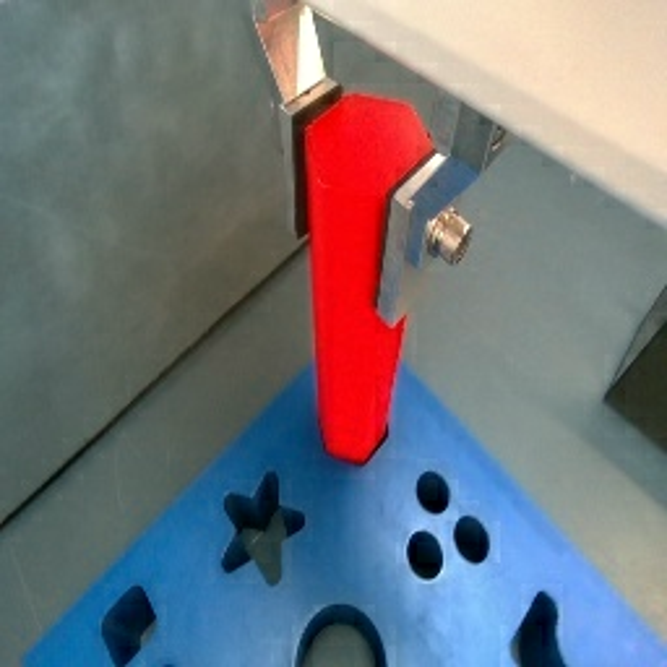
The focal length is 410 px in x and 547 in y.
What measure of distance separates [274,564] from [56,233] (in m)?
0.213

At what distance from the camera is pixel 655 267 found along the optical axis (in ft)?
1.182

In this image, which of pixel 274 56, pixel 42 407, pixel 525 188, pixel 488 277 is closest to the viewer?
pixel 274 56

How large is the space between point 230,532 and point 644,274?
0.380 metres

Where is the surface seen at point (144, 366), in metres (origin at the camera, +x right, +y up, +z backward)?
(-0.138, -0.017, -0.309)

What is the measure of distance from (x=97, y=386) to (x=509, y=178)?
1.329ft

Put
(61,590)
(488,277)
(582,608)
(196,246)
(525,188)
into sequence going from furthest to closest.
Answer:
(525,188), (488,277), (196,246), (61,590), (582,608)

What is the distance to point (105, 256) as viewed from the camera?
286 mm

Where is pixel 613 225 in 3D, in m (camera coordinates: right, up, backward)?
(0.275, 0.080, -0.385)

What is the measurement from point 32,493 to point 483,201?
1.378ft

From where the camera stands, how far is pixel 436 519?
0.216 metres

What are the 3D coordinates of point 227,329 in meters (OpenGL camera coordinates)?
(-0.081, 0.004, -0.338)

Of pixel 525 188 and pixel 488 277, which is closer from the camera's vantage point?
pixel 488 277

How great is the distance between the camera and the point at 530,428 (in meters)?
0.293

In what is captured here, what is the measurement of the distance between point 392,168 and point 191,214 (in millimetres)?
240

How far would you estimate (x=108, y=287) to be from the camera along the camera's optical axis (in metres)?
0.291

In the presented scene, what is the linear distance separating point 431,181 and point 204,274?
25.5 centimetres

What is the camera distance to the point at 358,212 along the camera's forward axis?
119mm

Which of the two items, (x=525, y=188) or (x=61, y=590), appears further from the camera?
(x=525, y=188)

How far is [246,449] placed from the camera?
0.775 feet

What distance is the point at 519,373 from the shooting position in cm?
31.3

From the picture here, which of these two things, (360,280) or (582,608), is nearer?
(360,280)

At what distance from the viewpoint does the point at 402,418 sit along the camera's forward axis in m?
0.243
